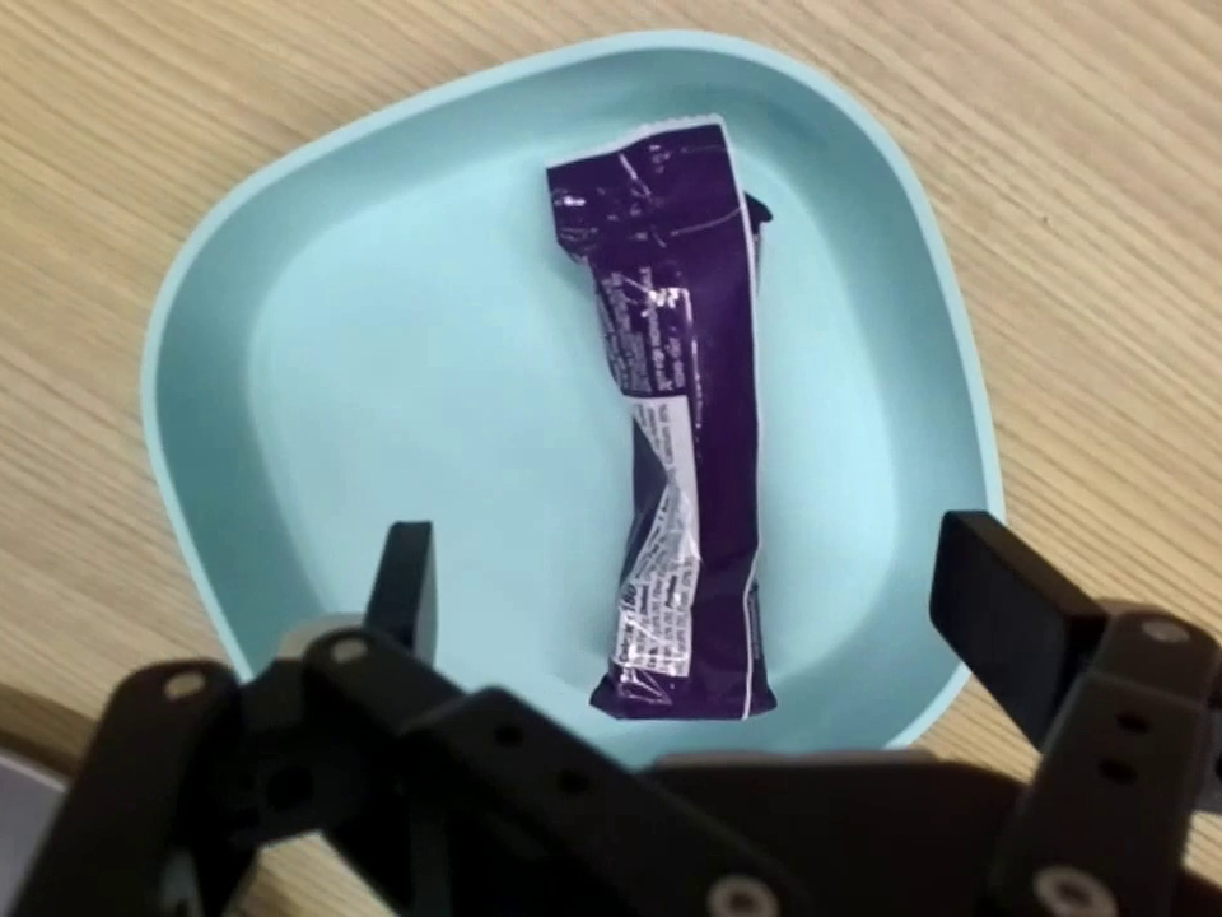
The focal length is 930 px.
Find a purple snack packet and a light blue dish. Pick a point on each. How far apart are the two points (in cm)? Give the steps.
Purple snack packet: pixel (658, 220), depth ~ 20.1 cm
Light blue dish: pixel (381, 390), depth ~ 23.8 cm
Gap in the image plane ~ 7.3 cm
Depth gap = 23.8 - 20.1 = 3.7 cm
Distance = sqrt(gap in the image plane**2 + depth gap**2) = sqrt(7.3**2 + 3.7**2) = 8.2 cm
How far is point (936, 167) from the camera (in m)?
0.219
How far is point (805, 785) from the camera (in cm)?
9.5
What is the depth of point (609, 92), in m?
0.213
